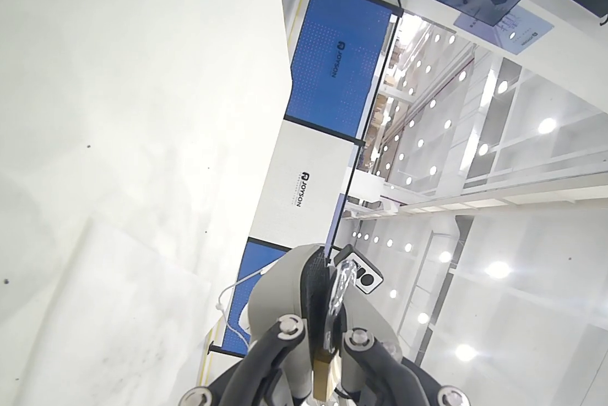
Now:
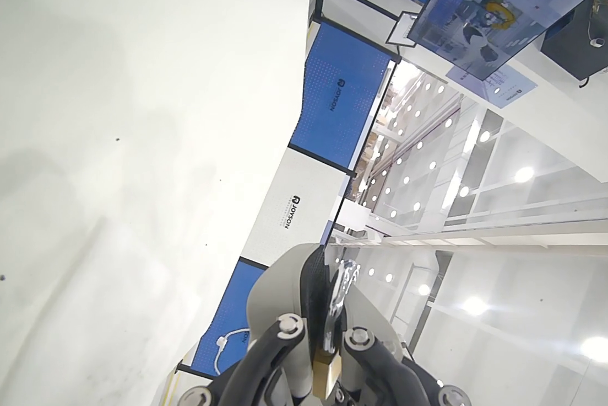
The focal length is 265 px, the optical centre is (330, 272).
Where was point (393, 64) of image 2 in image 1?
[395, 18]
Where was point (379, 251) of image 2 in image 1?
[396, 221]
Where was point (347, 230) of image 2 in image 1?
[362, 202]
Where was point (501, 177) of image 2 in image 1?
[523, 130]
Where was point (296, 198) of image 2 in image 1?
[305, 175]
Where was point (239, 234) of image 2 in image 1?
[244, 217]
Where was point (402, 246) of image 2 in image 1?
[420, 214]
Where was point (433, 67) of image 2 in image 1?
[438, 17]
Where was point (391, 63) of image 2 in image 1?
[393, 17]
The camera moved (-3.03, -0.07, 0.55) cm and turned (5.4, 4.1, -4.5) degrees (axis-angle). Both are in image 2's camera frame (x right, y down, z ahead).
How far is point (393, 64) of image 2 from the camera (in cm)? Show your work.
Match in image 1: (395, 18)
Lens distortion: too large to triangulate
Depth ~ 297.1 cm
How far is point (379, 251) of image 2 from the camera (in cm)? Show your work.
Match in image 1: (396, 221)
Lens distortion: small
Corrected for the turn = (396, 221) rotated by (-5.4, -4.1, 4.5) degrees = (378, 252)
Shift in x = 378 - 379 = -1 px, too small to triangulate
Depth ~ 1158.1 cm
